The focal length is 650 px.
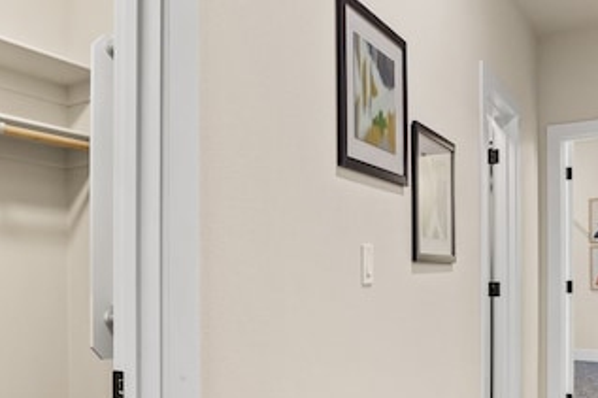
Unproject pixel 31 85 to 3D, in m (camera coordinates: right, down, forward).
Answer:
(-1.23, -0.52, 2.93)

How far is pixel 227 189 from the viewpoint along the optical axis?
4.47ft

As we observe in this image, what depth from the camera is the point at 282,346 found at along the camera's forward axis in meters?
1.50

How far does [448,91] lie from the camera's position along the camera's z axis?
2.78 metres

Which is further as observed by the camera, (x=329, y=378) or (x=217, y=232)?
(x=329, y=378)

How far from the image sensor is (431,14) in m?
2.60

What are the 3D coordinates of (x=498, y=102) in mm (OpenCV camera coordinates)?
(1082, -512, 3730)

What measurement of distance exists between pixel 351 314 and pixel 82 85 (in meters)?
1.89

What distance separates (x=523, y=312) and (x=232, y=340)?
3.30 m

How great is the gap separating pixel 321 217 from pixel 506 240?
259cm

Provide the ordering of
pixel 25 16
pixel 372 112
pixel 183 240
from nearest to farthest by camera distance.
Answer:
pixel 183 240
pixel 372 112
pixel 25 16

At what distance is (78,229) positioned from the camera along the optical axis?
2997mm

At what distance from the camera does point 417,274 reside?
2.33 m

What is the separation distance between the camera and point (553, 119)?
4685mm

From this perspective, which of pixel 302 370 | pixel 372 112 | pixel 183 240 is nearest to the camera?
pixel 183 240

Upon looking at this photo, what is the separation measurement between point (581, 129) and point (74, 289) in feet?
11.4

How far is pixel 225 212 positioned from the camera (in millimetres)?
1351

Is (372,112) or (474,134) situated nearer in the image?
(372,112)

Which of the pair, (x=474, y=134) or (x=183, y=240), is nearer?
(x=183, y=240)

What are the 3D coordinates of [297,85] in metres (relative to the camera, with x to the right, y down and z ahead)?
(-0.01, -0.27, 1.64)

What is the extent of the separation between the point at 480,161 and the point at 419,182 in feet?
2.92

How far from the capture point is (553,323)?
449 centimetres

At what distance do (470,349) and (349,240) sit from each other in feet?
4.39
